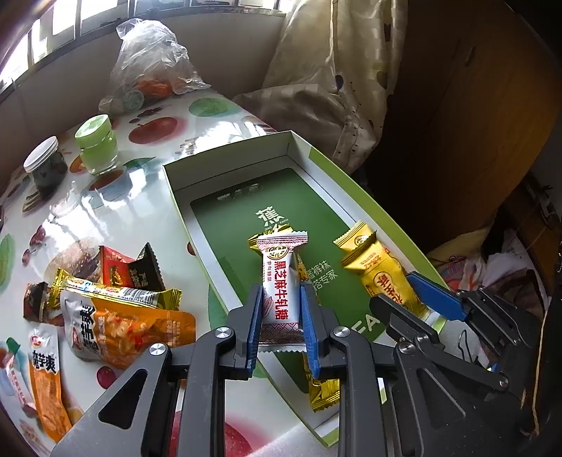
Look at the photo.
What's the camera's distance to the shallow green-rimmed box at pixel (355,190)?
[A] 29.8 in
[B] 18.7 in
[C] 7.3 in
[D] 11.7 in
C
How far is it from the shallow green-rimmed box at pixel (355,190) over to the white candy packet at pixel (281,281)?
[A] 4.7 in
[B] 10.2 in
A
What's the depth to the desk at pixel (105,211)?
[A] 6.8 in
[B] 4.3 in
[C] 2.7 in
A
I'd like to know the distance between the point at (139,236) and the desk at pixel (105,211).
[A] 1.2 in
[B] 4.9 in
[C] 2.4 in
[D] 0.6 in
C
Next: the point at (359,213) or the white candy packet at pixel (281,281), which is closer to the camera?
[A] the point at (359,213)
[B] the white candy packet at pixel (281,281)
B
what is distance of the point at (194,234) to the camera
[A] 6.7 in
[B] 1.5 in
[C] 14.3 in
[D] 3.2 in
A
